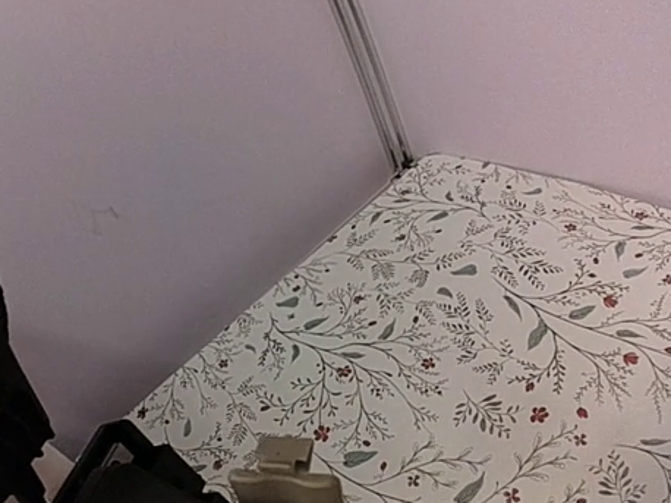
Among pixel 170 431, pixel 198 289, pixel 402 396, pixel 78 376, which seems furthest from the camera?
pixel 198 289

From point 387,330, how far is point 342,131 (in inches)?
14.19

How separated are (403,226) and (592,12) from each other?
36.9 cm

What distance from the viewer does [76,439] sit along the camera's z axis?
586 mm

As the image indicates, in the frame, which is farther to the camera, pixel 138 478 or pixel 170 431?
pixel 170 431

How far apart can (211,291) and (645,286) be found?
54.9cm

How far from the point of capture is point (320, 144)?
74.9 centimetres

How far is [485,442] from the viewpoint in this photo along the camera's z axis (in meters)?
0.40

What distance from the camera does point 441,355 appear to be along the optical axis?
0.49m

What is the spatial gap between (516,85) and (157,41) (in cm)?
45.2

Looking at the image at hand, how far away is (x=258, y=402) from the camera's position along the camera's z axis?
52.5cm

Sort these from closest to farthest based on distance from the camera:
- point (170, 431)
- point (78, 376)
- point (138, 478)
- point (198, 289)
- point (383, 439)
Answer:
1. point (138, 478)
2. point (383, 439)
3. point (170, 431)
4. point (78, 376)
5. point (198, 289)

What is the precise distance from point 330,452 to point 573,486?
0.737 feet

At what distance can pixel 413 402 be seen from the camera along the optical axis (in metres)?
0.46

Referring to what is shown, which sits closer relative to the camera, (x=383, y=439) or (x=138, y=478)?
(x=138, y=478)

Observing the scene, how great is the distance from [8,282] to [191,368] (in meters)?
0.25

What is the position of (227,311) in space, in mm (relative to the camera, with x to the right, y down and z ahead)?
(-156, 87, 709)

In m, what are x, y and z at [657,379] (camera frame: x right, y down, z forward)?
(0.291, 0.109, 0.377)

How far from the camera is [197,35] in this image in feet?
1.88

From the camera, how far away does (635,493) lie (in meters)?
0.31

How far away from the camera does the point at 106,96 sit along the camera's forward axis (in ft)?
1.70

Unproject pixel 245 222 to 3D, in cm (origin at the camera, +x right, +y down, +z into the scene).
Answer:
(-12.6, -4.2, 69.5)

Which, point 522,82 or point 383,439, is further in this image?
point 522,82
